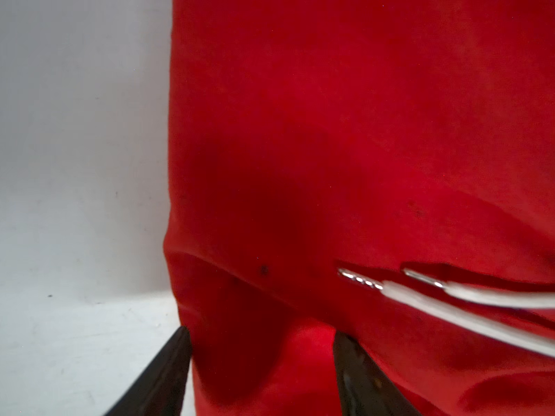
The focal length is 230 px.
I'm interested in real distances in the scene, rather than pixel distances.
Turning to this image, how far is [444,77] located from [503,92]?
2.3 cm

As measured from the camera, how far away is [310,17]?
0.085m

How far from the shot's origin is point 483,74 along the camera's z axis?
9.2 centimetres

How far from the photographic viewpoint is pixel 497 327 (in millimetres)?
100

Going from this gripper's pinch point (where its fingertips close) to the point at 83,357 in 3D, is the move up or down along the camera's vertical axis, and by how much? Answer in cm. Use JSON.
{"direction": "down", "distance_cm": 2.3}

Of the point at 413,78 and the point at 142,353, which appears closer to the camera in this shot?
the point at 413,78

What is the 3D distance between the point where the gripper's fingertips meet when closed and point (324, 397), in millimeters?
40

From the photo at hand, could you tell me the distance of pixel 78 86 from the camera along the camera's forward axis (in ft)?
0.330

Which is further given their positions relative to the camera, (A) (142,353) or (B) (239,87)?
(A) (142,353)

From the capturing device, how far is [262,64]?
0.289ft

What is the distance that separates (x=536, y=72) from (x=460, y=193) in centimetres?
4.7

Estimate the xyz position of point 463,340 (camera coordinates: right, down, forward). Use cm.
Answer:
(7.6, 5.1, 10.3)

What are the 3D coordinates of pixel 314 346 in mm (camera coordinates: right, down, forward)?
(16, 55, 102)

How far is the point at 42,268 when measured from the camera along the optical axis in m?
0.106

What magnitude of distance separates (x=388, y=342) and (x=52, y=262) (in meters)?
0.157

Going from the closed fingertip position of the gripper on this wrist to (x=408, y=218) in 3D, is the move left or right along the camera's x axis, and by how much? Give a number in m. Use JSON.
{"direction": "right", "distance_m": 0.061}

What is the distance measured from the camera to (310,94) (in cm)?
9.0

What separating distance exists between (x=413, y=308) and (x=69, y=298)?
16.0 centimetres

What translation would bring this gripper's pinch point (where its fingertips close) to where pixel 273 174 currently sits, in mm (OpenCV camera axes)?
(6, -62, 2)

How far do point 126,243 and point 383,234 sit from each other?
0.119 m

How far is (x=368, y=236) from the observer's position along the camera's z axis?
0.327ft

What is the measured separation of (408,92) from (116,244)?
14.3 centimetres

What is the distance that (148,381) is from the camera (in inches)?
2.55

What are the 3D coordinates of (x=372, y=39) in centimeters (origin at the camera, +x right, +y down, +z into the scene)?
(3.4, -5.8, 8.7)
